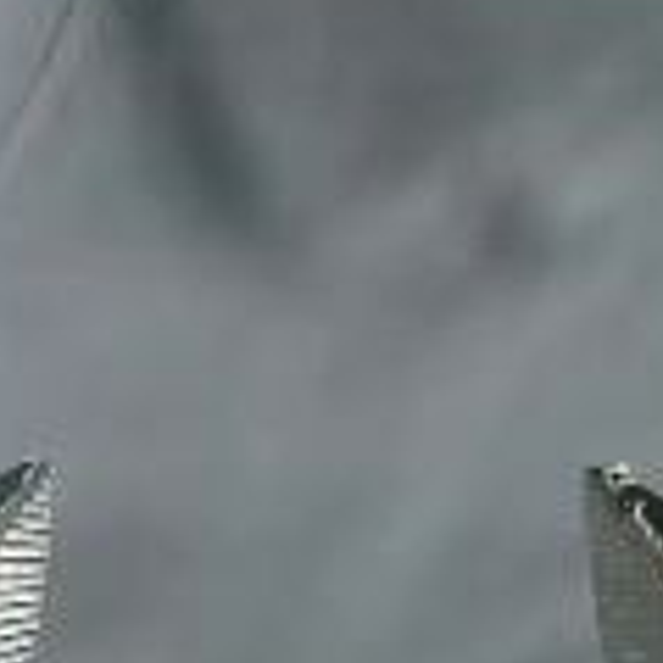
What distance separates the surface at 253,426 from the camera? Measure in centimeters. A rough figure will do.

24 centimeters

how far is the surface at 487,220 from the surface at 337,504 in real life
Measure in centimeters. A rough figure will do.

6 centimeters

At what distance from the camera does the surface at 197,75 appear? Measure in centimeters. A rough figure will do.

20 centimeters

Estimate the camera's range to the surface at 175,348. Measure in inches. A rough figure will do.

9 inches

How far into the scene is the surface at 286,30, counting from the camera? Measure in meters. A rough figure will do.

0.20 meters

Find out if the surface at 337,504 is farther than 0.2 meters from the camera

Yes

